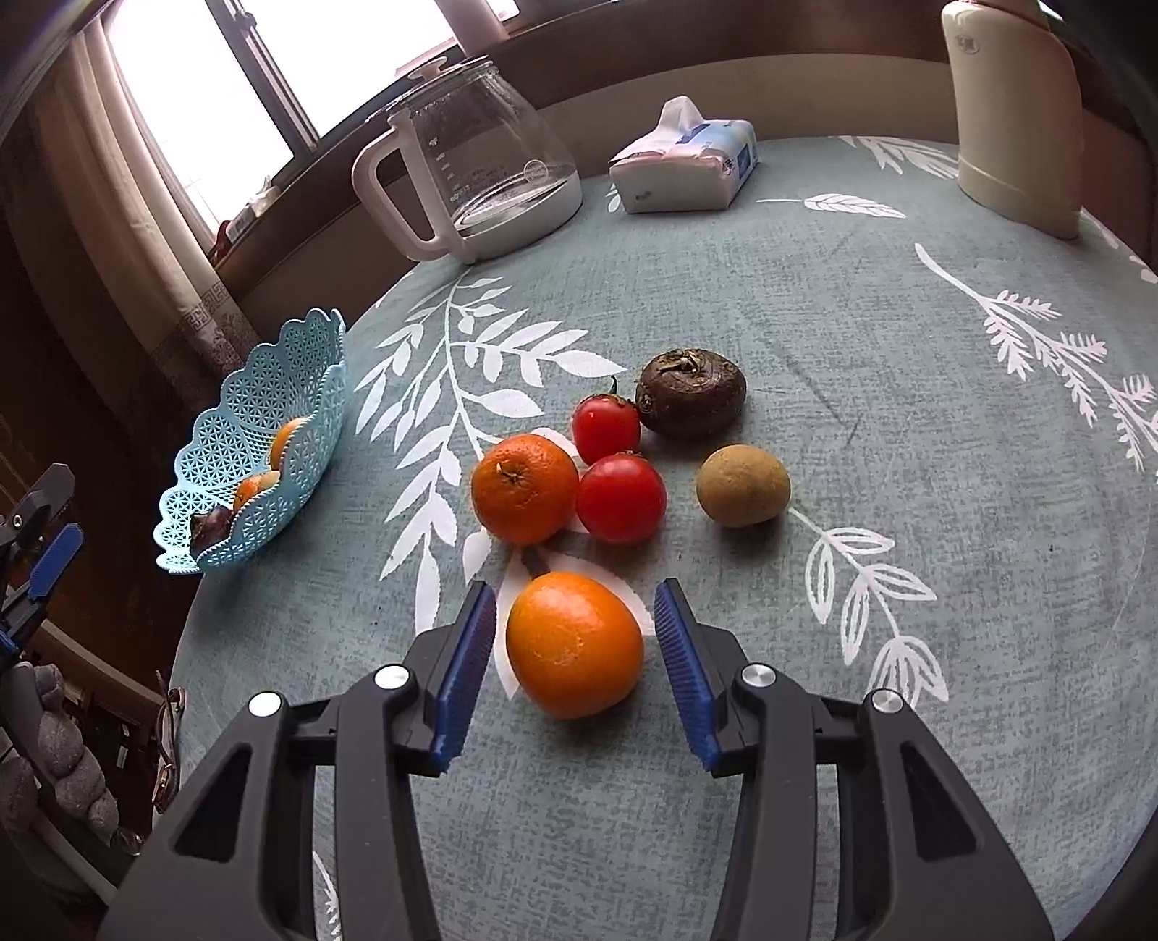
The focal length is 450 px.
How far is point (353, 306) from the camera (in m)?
0.740
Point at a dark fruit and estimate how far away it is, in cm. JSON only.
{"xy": [689, 393], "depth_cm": 15.4}
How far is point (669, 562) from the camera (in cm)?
14.1
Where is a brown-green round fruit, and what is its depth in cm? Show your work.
Location: (742, 485)
Opposite edges: (743, 444), (743, 525)
Size in pixels = 525 - 444 = 81 px
Real size ≈ 2.4 cm
Depth = focal length · real size / size in pixels = 450 · 2.4 / 81 = 13.3 cm
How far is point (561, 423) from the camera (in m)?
0.198
